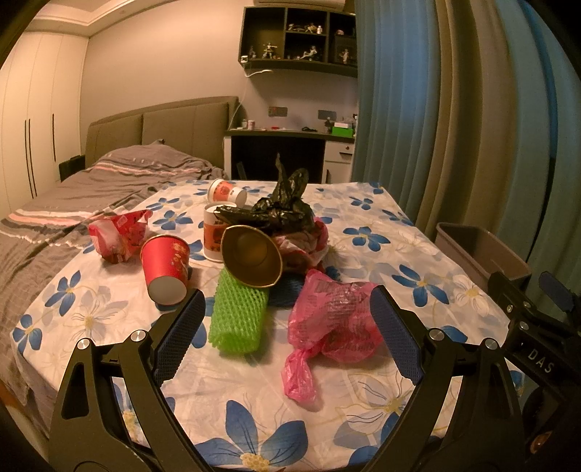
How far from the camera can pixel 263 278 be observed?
0.851ft

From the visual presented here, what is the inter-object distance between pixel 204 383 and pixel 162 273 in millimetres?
133

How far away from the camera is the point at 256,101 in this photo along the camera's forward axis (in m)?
1.77

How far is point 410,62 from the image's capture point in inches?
24.22

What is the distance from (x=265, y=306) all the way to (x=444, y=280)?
1.041 ft

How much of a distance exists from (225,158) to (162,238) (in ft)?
4.39

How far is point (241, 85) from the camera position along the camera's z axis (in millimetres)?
1679

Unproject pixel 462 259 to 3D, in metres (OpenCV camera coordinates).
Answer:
(0.340, 0.054, 0.335)

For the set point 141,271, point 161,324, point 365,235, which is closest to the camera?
point 161,324

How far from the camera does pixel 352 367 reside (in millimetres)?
190

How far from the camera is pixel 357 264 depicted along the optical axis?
36.1 cm

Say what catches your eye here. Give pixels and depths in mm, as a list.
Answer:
- flowered cloth [418,254]: 393 mm
- black bag [281,211]: 281 mm
- gold-lined cup [252,256]: 265 mm
- red cup [165,267]: 235 mm
- red wrapper [118,236]: 291 mm
- crumpled pink bag [332,323]: 179 mm

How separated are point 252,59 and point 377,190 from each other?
149.9 centimetres

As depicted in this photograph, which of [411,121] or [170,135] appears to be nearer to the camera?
[411,121]

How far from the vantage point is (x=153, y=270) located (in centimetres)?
23.0

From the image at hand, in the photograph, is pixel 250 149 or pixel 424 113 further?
pixel 250 149

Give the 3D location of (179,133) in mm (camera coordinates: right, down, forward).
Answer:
(-942, -844, 1607)

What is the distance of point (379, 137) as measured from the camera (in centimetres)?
103.4
